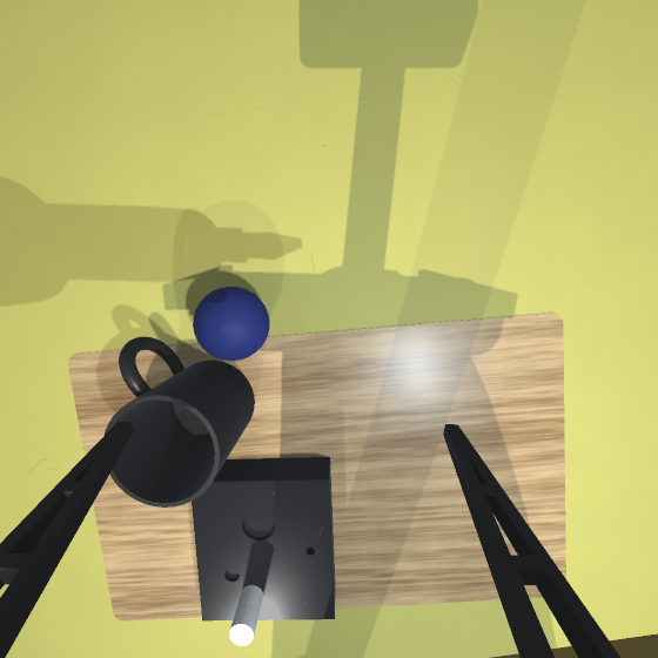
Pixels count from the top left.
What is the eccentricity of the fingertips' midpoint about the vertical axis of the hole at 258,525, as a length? 15.3 centimeters
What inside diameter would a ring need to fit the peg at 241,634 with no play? 1.8 centimeters
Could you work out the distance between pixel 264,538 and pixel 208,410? 13.8 centimeters
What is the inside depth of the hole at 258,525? 0.4 centimeters
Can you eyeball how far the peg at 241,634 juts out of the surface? 3.6 centimeters
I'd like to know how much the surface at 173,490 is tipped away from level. 90 deg
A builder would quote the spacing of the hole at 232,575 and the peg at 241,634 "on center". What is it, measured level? 2.4 centimeters
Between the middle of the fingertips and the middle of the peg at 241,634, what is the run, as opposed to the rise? 21.5 centimeters
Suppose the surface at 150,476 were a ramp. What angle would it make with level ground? 90 deg
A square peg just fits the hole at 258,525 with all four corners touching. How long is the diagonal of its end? 2.7 centimeters
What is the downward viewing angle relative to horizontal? 82 deg
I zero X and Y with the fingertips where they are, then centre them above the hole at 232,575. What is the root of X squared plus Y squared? 20.3 centimeters
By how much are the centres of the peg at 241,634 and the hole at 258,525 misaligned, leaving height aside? 6.2 centimeters
